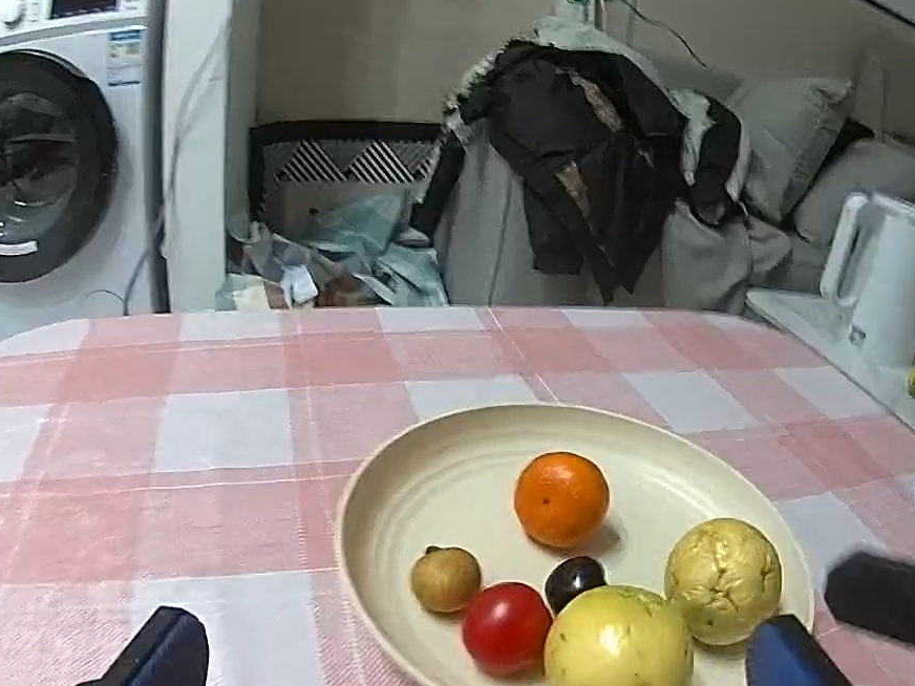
If a tracker's offset is estimated x minus true x (rightward positive), and it put the estimate on the tan plated longan located at column 446, row 578 when the truth was the worktop located at column 73, row 505, is the offset negative or positive?
Answer:
positive
Shifting the tan plated longan located at column 446, row 578 which way, right or left in the camera view, would widen the horizontal gap between it and the worktop located at column 73, row 505?
Answer:
right
